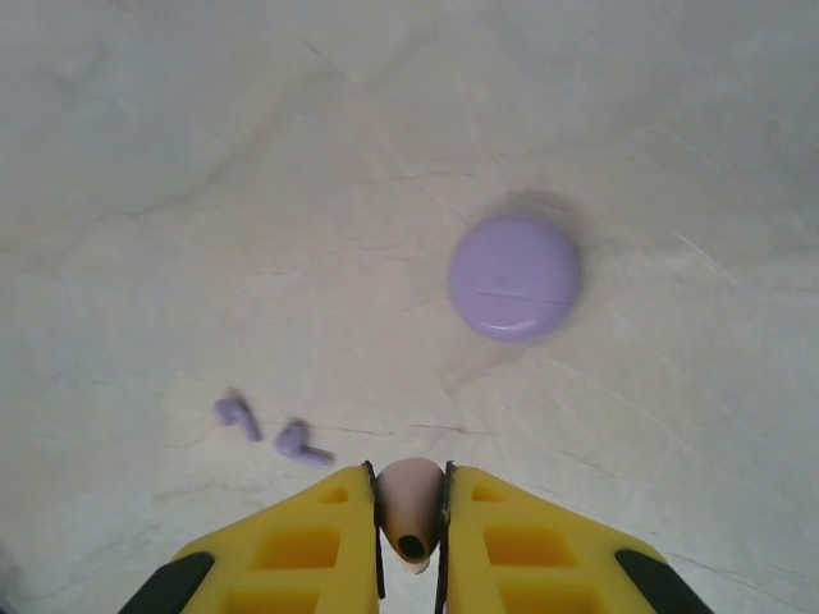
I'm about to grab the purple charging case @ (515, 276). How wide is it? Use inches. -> 1.9 inches
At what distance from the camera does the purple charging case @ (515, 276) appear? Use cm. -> 18.2 centimetres
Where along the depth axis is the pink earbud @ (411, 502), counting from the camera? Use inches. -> 3.2 inches
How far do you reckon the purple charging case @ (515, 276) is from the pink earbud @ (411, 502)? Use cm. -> 11.6 centimetres
